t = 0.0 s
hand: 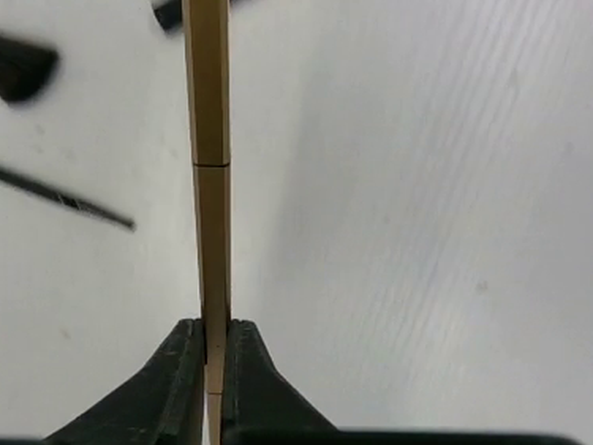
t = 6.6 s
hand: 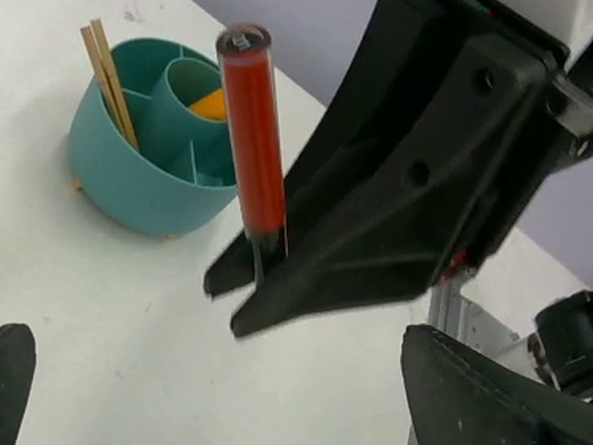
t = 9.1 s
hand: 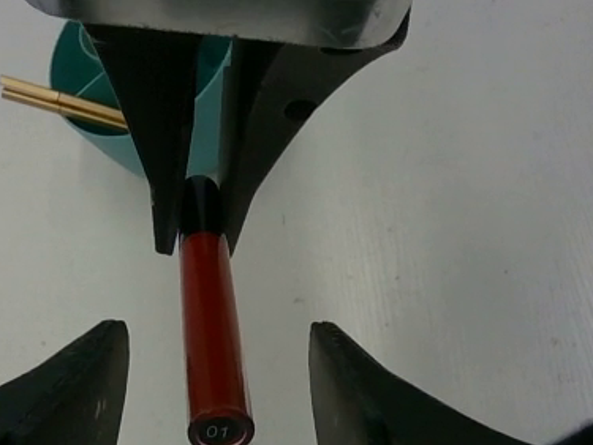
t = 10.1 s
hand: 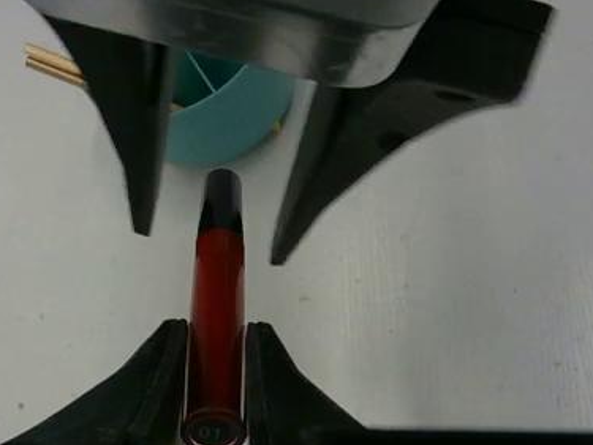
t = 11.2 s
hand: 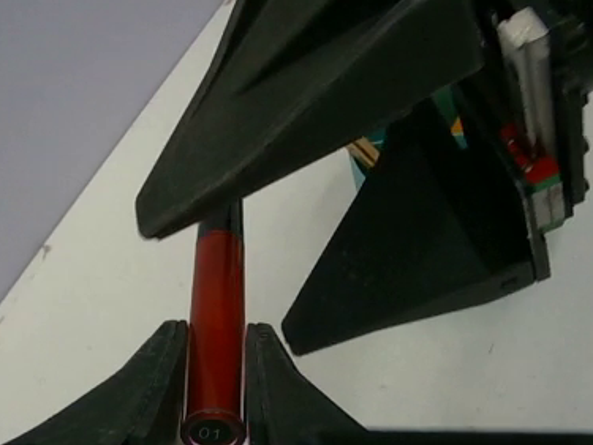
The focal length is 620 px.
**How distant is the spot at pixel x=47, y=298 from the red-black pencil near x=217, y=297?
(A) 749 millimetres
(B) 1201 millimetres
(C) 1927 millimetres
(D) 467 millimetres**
D

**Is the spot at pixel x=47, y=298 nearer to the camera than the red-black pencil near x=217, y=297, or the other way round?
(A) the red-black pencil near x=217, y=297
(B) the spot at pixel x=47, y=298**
A

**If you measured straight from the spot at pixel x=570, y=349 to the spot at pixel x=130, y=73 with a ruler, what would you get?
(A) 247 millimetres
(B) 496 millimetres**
B

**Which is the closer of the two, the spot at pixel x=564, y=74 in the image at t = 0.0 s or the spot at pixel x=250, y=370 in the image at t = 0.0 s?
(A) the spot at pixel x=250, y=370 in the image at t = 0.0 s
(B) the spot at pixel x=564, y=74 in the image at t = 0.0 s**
A

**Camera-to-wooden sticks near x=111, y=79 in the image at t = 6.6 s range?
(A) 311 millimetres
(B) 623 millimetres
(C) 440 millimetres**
C

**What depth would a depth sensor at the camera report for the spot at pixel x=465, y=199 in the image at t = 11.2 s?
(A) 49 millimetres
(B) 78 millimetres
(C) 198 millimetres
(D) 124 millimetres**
C

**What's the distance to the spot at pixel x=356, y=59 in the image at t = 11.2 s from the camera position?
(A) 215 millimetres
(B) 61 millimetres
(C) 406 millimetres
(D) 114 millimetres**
D

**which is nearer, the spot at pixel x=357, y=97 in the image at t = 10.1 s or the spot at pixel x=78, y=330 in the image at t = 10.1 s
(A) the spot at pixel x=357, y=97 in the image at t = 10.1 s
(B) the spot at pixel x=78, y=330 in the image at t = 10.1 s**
A

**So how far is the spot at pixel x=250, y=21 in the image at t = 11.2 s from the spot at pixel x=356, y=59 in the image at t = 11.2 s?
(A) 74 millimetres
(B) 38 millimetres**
B

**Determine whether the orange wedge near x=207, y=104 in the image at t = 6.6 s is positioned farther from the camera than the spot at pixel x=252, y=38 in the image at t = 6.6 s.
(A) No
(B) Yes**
B

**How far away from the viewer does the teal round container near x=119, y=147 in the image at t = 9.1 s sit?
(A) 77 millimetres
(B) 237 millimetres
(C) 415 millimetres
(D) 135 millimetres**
C

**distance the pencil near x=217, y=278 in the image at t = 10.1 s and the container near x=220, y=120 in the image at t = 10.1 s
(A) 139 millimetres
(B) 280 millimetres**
B

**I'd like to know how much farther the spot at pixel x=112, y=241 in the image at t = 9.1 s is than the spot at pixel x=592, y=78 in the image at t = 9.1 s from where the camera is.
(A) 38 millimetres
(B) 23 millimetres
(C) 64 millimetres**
C

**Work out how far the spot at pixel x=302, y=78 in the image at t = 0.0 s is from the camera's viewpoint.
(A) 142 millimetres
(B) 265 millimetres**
B

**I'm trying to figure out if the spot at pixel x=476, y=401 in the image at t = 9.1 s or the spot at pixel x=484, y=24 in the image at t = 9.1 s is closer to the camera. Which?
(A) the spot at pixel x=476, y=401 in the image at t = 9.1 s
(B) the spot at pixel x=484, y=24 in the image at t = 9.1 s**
A

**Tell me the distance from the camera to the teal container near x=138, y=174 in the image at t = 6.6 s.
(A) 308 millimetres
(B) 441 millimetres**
B

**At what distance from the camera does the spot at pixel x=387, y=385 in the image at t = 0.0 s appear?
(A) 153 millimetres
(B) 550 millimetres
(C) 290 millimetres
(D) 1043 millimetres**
C

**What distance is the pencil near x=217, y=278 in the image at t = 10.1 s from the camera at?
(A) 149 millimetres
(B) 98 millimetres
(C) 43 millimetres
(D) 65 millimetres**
A

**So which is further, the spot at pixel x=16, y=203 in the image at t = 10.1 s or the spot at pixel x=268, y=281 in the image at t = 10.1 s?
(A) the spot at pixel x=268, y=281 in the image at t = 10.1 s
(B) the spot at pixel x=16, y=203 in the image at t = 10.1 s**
B

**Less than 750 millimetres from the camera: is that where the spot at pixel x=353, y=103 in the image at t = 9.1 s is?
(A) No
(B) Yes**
B

